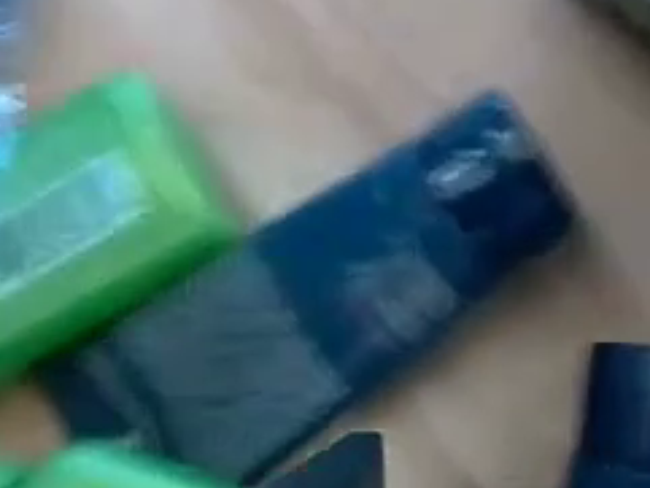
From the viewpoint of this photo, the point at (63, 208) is 0.16 metres away.
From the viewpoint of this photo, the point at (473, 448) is 0.15 metres away.
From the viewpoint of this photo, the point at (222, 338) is 0.15 metres away.
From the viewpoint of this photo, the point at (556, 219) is 0.14 metres away.
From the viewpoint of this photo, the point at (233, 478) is 0.15 metres away.
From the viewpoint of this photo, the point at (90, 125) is 0.16 metres away.
